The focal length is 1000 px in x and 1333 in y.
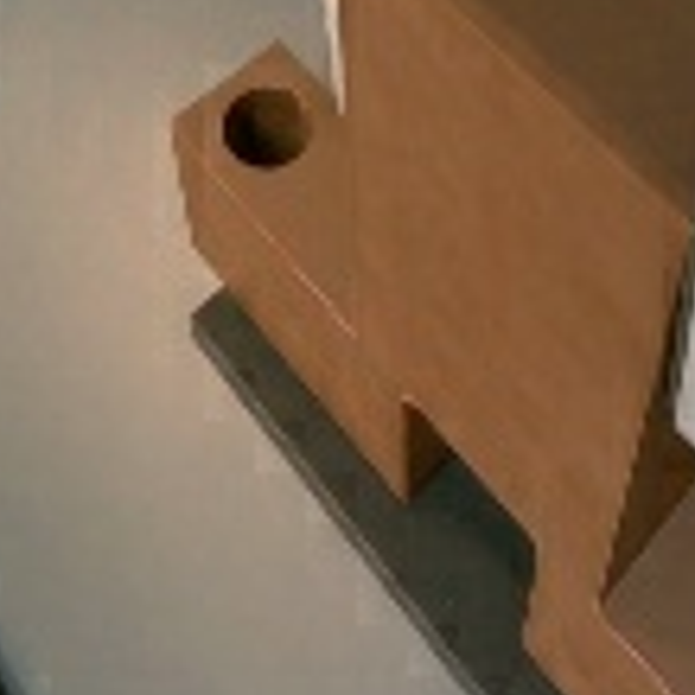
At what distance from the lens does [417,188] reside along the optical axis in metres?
0.154

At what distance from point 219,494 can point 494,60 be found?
0.577 ft

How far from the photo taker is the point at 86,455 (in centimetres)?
31.6

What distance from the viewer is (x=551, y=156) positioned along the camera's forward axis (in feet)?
0.412

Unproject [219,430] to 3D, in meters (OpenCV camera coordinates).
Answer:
(-0.034, 0.018, 0.283)

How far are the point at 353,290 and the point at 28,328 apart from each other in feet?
0.577

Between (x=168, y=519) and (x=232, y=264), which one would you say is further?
(x=168, y=519)

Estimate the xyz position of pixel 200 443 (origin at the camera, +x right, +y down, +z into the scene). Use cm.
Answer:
(-4.0, 2.0, 28.8)

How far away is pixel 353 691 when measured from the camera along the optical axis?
26.0 centimetres

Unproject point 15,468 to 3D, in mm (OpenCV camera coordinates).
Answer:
(-105, 30, 336)

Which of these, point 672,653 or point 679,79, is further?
point 672,653

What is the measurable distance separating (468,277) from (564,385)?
0.020m

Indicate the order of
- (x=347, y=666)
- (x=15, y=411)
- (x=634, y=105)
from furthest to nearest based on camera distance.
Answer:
(x=15, y=411), (x=347, y=666), (x=634, y=105)

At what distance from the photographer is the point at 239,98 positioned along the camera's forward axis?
8.80 inches

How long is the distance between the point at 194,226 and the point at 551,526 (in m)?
0.106

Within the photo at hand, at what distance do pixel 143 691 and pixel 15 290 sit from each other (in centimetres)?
10.3

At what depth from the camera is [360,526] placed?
209 millimetres

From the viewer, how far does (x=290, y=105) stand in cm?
22.6

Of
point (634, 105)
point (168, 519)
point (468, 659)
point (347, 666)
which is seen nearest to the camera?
point (634, 105)

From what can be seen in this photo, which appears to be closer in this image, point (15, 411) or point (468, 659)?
point (468, 659)

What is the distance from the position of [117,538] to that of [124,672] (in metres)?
0.031

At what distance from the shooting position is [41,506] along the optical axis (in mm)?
329

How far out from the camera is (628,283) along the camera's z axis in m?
0.124
